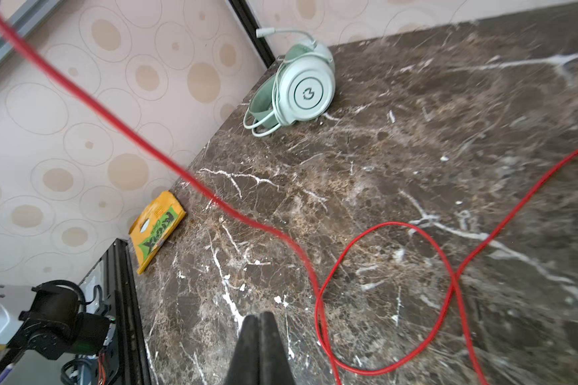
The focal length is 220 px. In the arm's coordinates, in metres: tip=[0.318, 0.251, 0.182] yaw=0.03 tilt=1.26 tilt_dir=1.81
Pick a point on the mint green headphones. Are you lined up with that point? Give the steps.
Mint green headphones: pixel (294, 97)
Spot straight below the gripper: (361, 370)
Error right in the picture: about 0.012 m, after correcting for the viewing angle (in raw pixels, the point is left of the landing spot)
Error up in the picture: about 0.364 m
Picture right, in the arm's axes = (cos(yaw), sin(yaw)) = (cos(0.03), sin(0.03)) = (1.000, 0.030)
Picture up, in the arm's axes = (-sin(yaw), cos(yaw)) = (-0.030, 1.000)
Move = error right * picture right + error up * picture up = 0.012 * (1.000, 0.030) + 0.364 * (-0.030, 1.000) = (0.001, 0.364) m
Target = tip + move = (0.318, 0.251) + (0.001, 0.364) = (0.319, 0.615) m
Length of the move = sqrt(0.001^2 + 0.364^2) = 0.364 m
Lined up (within 0.02 m)? 0.364 >= 0.02, so no
